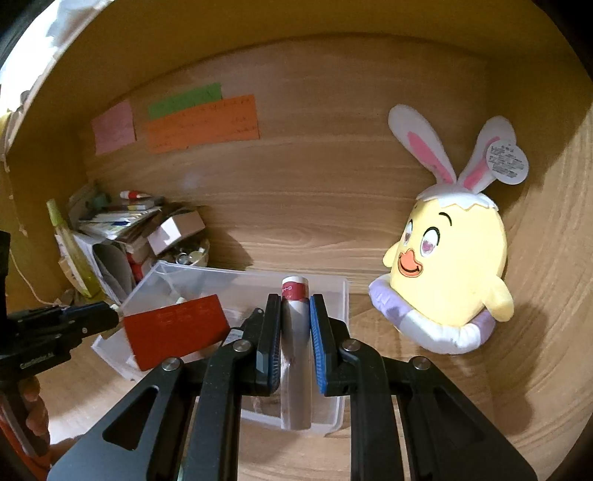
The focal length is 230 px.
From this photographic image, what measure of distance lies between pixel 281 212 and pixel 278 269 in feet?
0.35

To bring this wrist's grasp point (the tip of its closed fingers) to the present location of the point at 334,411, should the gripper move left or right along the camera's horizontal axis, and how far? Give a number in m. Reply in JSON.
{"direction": "right", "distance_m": 0.029}

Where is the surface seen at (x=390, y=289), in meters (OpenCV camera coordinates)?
(0.104, 0.047, 0.224)

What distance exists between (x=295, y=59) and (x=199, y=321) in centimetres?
33.3

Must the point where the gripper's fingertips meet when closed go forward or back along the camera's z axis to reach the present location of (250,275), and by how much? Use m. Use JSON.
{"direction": "forward", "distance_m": 0.133}

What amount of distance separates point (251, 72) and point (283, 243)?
0.26 metres

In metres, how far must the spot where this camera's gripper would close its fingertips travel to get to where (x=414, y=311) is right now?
0.13

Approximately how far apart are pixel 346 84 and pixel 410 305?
0.26m

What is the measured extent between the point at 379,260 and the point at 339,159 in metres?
0.17

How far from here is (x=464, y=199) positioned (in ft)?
0.57

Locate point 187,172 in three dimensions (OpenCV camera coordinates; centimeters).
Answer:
(-17.1, -11.8, 33.1)

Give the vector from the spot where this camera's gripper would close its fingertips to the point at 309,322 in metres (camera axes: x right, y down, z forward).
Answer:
(0.007, 0.002, -0.019)

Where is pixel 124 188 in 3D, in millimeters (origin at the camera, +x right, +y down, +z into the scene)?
(-351, -119, 372)

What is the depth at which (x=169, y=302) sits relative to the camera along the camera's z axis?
0.989 ft

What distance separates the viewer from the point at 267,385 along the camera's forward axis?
0.202 feet

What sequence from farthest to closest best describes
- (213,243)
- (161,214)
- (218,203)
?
1. (213,243)
2. (218,203)
3. (161,214)

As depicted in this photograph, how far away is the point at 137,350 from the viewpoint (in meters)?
0.16

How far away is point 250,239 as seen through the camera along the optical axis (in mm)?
377

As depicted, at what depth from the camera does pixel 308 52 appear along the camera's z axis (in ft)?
0.68

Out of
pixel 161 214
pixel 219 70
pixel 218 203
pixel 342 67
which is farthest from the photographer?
pixel 218 203

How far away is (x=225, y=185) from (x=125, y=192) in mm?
242

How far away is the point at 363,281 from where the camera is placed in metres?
0.35

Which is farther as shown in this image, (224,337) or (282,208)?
(282,208)

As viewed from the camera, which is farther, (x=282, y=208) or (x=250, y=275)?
(x=282, y=208)

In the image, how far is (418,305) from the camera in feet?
0.63

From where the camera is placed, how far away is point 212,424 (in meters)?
0.04
